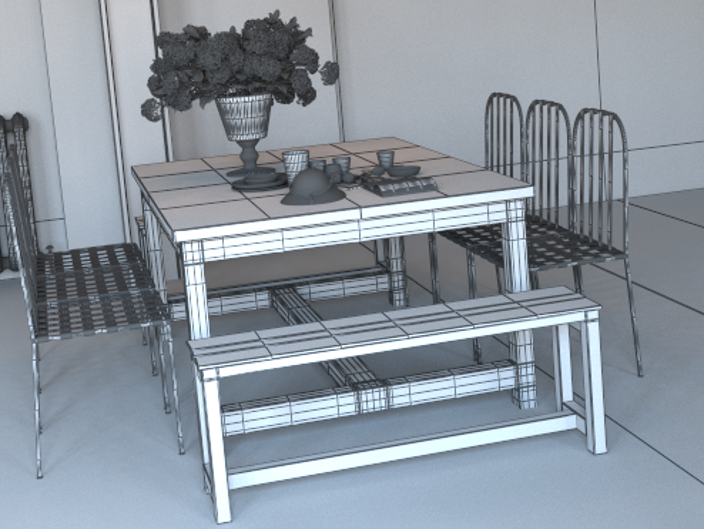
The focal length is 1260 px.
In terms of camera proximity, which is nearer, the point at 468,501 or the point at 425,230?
the point at 468,501

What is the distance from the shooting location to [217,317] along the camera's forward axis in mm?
6117

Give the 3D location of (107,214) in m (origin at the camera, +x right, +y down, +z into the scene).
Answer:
(-1.41, -0.29, 7.31)

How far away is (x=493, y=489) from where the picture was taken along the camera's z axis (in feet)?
12.6

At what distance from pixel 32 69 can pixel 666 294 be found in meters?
3.78

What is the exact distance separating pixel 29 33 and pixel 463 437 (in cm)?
426

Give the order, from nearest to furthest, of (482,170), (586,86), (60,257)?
1. (482,170)
2. (60,257)
3. (586,86)

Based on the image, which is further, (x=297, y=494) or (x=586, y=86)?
(x=586, y=86)

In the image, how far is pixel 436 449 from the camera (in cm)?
402

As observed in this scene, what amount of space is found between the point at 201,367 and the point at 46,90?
4060 mm

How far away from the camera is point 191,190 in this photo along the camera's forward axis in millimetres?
4840

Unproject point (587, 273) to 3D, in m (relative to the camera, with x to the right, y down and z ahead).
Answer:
(1.18, 0.04, 6.36)

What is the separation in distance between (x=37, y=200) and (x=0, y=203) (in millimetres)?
208

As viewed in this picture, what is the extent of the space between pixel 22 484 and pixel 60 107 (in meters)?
3.38

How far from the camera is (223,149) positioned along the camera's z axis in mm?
7399

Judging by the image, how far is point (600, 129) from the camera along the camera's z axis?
15.4 ft

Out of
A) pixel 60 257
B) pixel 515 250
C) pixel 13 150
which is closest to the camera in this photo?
pixel 515 250

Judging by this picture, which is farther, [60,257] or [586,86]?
[586,86]

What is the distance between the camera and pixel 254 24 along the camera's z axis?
202 inches

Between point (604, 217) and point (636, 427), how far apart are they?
3620mm

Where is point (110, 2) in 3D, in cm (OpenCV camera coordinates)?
(-129, -139, 664)

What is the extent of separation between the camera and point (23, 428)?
4.75m

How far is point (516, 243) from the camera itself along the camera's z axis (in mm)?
4365
